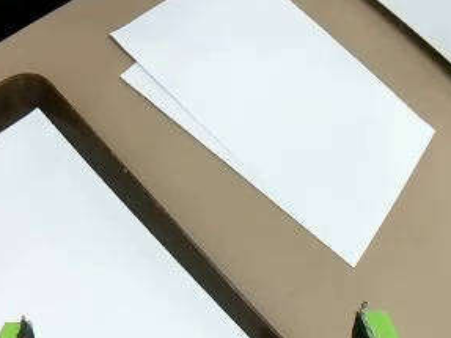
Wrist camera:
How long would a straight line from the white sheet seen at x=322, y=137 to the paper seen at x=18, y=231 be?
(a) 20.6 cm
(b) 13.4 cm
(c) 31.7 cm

c

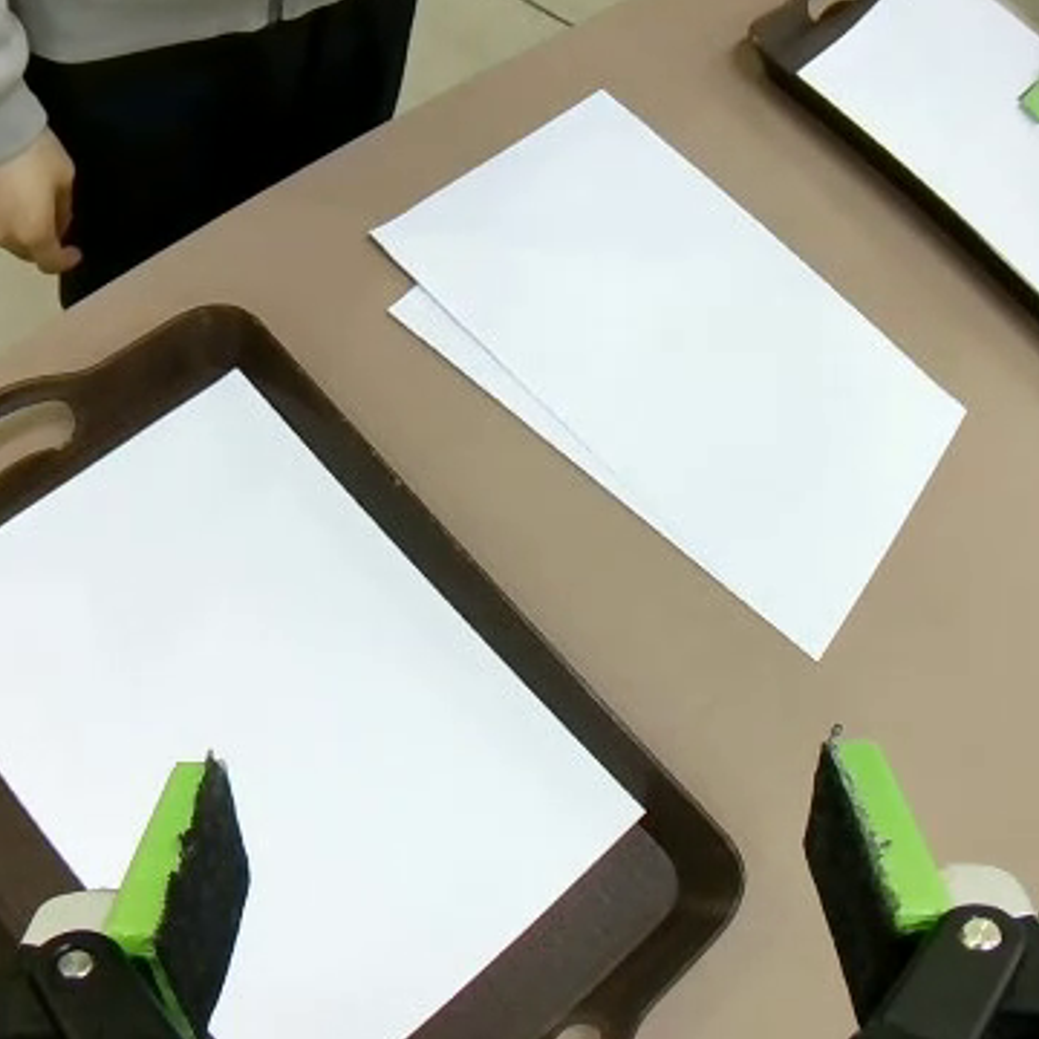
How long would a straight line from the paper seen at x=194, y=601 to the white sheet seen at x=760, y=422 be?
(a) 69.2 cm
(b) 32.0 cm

b

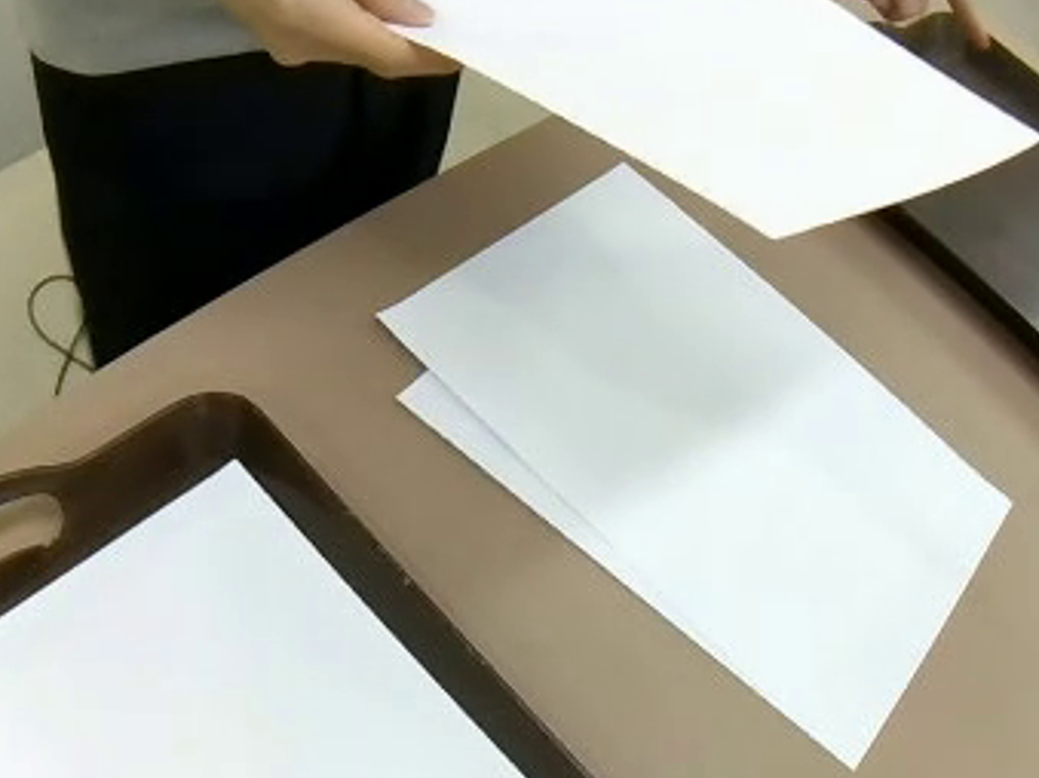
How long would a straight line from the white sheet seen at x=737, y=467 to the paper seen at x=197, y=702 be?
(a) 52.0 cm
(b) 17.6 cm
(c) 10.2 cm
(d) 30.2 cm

d

